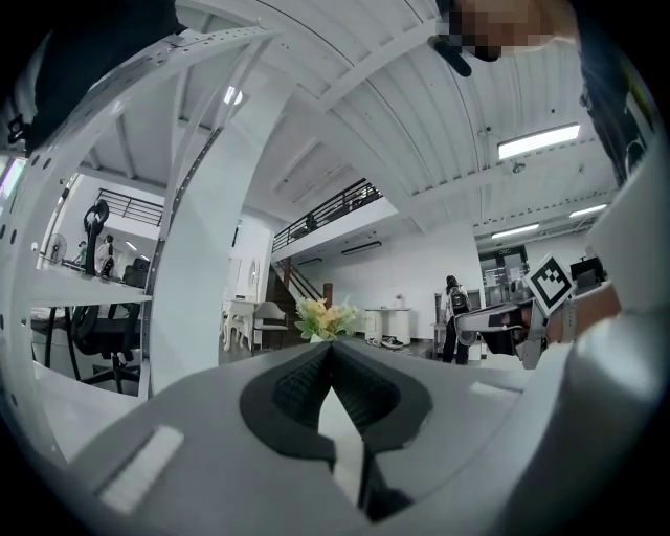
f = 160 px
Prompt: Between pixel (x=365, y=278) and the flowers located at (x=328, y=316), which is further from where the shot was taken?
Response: Pixel (x=365, y=278).

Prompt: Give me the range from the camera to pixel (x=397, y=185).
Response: 2.15 meters.

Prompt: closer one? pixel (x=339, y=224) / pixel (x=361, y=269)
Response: Pixel (x=339, y=224).

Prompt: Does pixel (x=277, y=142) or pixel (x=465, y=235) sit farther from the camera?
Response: Pixel (x=277, y=142).

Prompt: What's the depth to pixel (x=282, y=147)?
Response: 4.35 meters.

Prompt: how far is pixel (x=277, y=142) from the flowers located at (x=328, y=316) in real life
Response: 5.81 meters.

